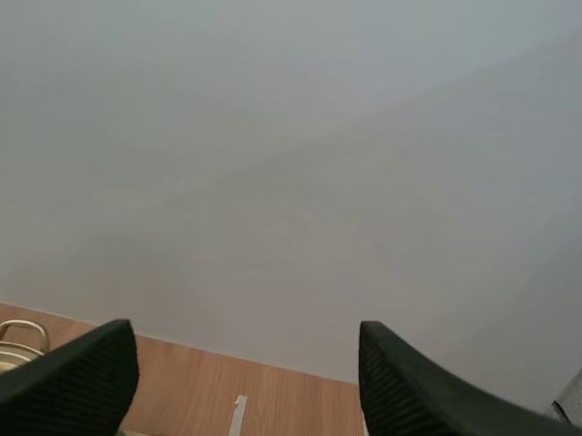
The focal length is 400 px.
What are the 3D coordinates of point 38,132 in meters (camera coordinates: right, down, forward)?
(-0.260, -0.089, 0.416)

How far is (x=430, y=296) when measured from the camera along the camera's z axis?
0.475 meters

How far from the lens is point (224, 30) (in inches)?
14.00

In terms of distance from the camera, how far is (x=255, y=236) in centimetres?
45.4

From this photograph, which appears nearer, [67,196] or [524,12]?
[524,12]

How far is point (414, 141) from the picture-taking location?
38.9cm

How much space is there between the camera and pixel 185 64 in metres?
0.371

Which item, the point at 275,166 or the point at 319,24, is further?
the point at 275,166

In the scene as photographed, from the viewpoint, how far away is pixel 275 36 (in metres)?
0.355

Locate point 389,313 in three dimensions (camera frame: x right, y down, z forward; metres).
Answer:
(0.122, 0.118, 0.492)

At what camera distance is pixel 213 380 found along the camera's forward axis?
50.8cm

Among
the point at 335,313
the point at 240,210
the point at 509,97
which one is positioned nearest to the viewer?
the point at 509,97

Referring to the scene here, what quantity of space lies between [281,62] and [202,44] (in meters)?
0.072

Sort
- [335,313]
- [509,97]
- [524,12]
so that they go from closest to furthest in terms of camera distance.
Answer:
[524,12] < [509,97] < [335,313]

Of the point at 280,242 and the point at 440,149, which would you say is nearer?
the point at 440,149

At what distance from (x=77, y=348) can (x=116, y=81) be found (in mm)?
355

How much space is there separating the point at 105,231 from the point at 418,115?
36.7 centimetres

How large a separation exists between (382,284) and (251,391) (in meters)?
0.216

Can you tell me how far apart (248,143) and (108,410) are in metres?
0.330

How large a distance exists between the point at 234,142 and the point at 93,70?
0.481 feet

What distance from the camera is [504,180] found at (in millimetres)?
399

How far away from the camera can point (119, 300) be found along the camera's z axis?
0.520 metres

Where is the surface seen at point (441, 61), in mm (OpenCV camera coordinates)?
(132, -138, 354)
